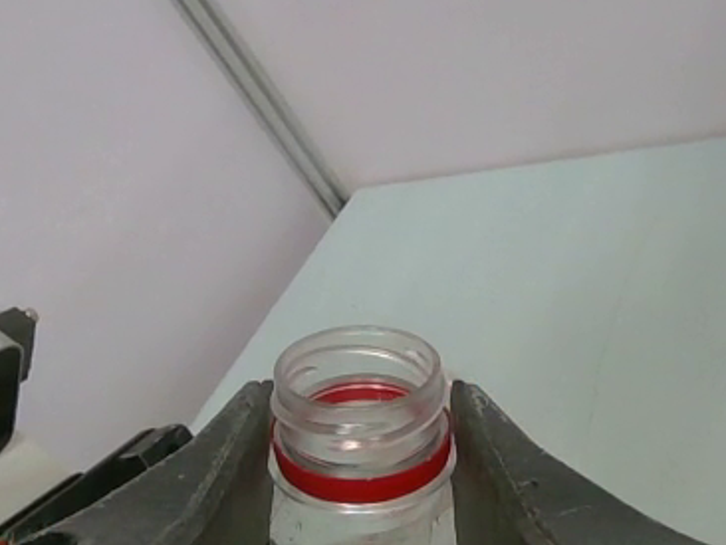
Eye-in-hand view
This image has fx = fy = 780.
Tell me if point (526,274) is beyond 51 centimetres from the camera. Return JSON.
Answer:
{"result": true}
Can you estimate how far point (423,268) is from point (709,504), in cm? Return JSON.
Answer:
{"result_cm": 40.9}
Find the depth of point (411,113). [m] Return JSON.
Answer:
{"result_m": 0.886}
